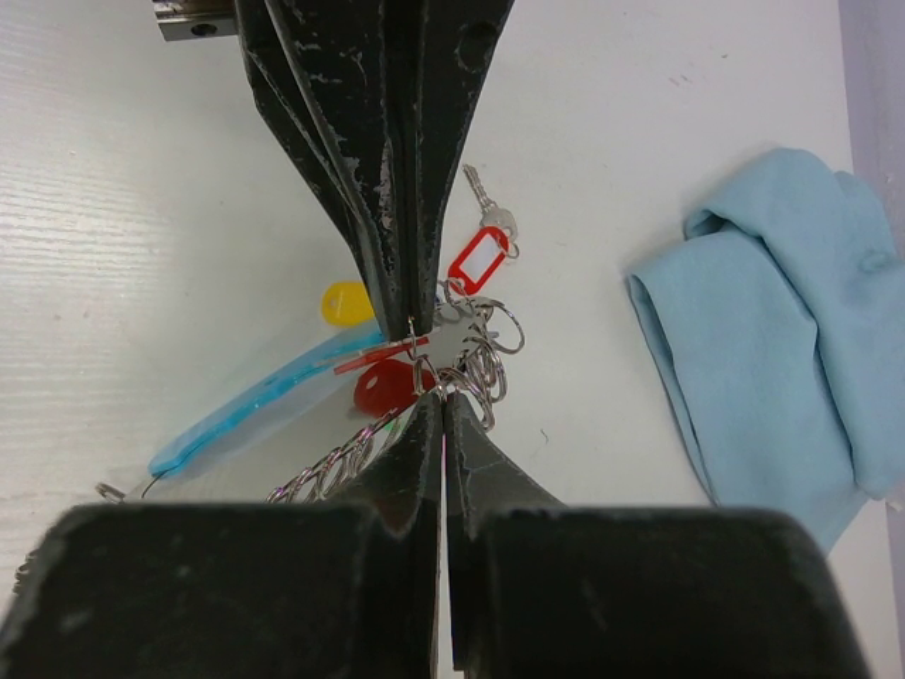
Query: I'd like to know the distance between the yellow tag at (344, 304) and the red tag at (482, 255).
Result: ~0.089 m
Query: distance from camera to the red tag at (482, 255)?
Result: ~0.322 m
Query: How far into the scene is the yellow tag at (344, 304), counting from the camera?
Result: ~0.281 m
Query: Teleop here, how wide is the red tag at (482, 255) so I can set the jaws?
Result: ~0.021 m
